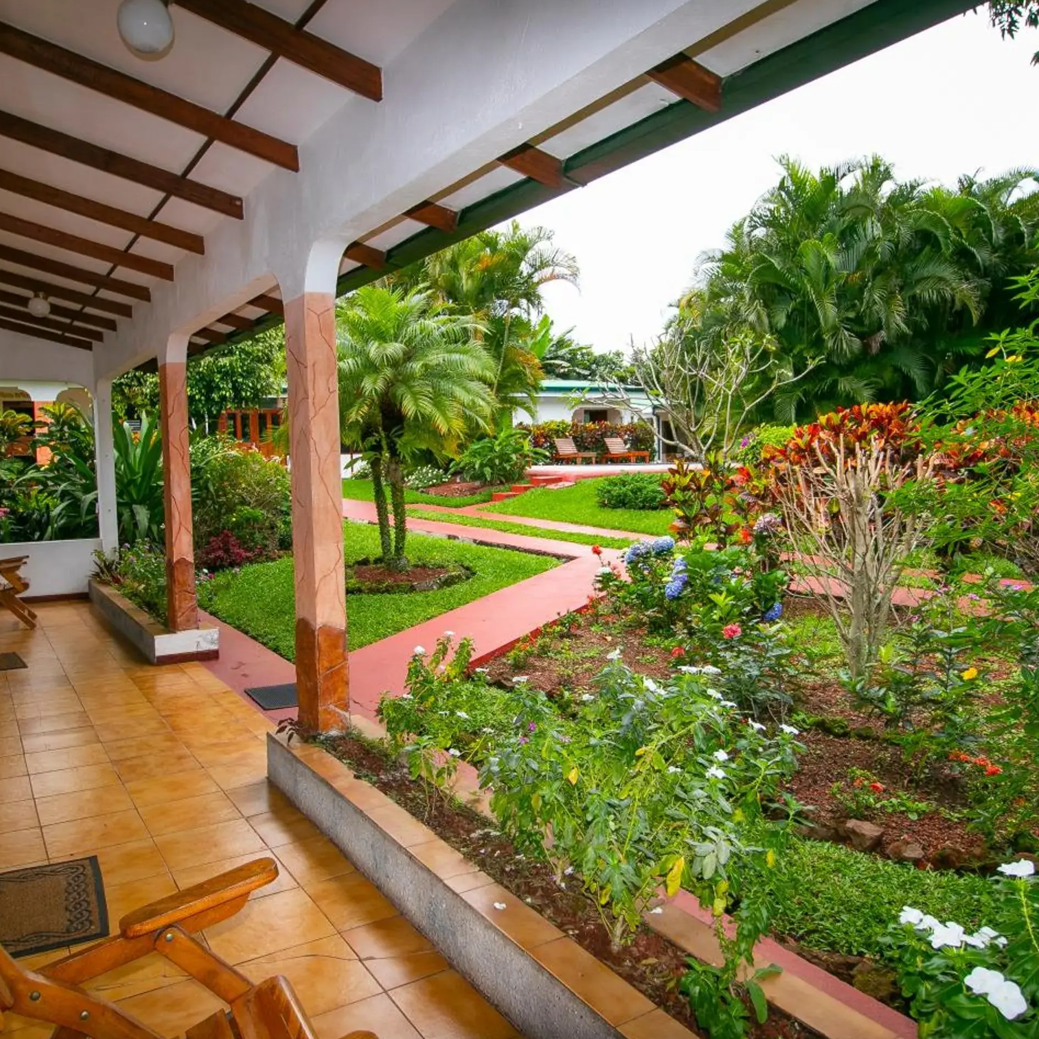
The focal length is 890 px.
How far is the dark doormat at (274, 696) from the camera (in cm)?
643.8
